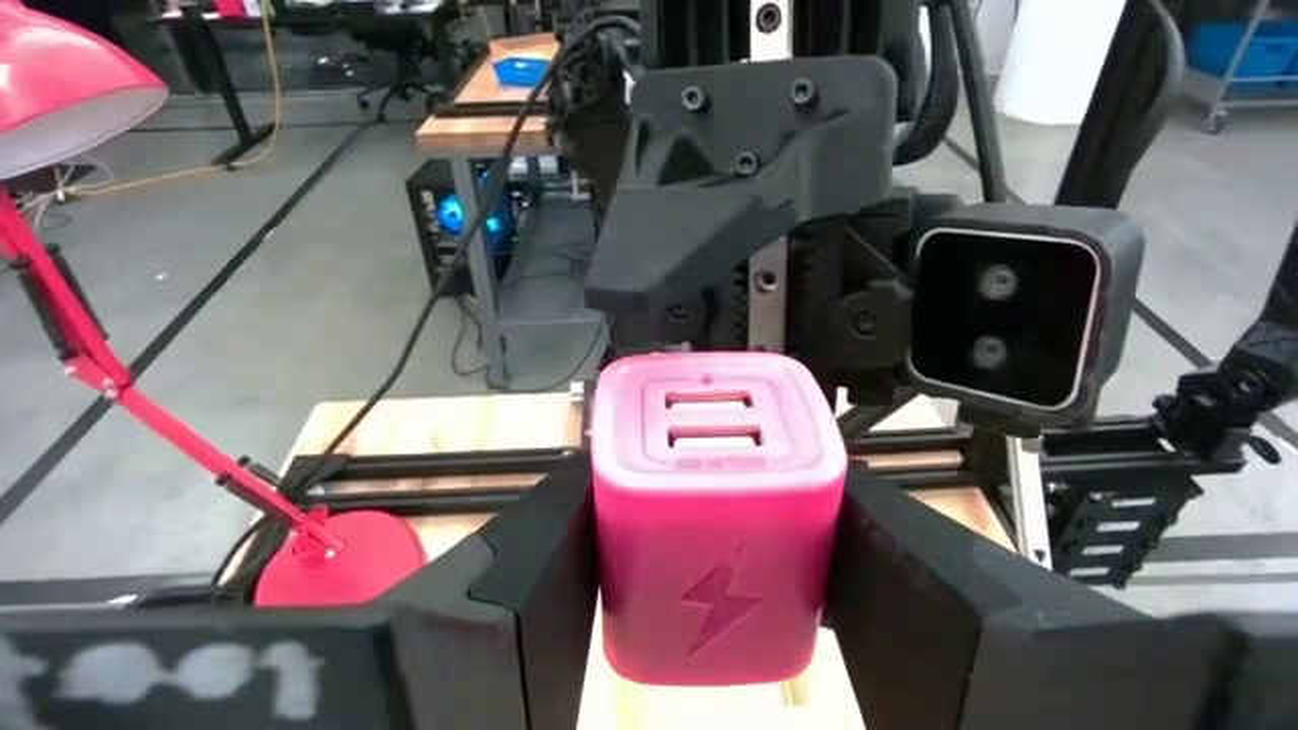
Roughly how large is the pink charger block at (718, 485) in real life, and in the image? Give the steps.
Real size: about 4.8 cm
Opposite edges: (718, 353), (718, 684)
Size in the image = 684 - 353 = 331 px
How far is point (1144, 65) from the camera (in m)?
0.431
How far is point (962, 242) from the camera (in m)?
0.159
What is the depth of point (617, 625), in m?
0.091
